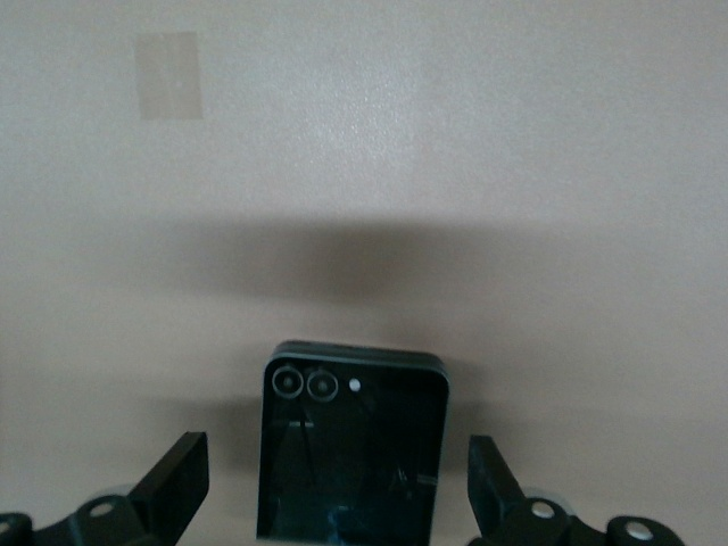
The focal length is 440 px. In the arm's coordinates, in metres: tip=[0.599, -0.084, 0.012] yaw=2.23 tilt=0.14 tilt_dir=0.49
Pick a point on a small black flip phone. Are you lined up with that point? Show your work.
Small black flip phone: pixel (352, 455)
Spot straight below the gripper: (340, 443)
Gap right in the picture ≈ 0.004 m
Gap up in the picture ≈ -0.006 m
Picture right, in the arm's axes = (cos(yaw), sin(yaw)) = (cos(2.23), sin(2.23)) = (-0.612, 0.790)
Picture up, in the arm's axes = (-sin(yaw), cos(yaw)) = (-0.790, -0.612)
Move = gap right × picture right + gap up × picture up = 0.004 × (-0.612, 0.790) + (-0.006) × (-0.790, -0.612) = (0.002, 0.007) m
Goal = tip + move = (0.599, -0.084) + (0.002, 0.007) = (0.601, -0.077) m
Length of the move = √(0.002² + 0.007²) = 0.007 m
Lined up (within 0.02 m)? 0.007 < 0.02, so yes
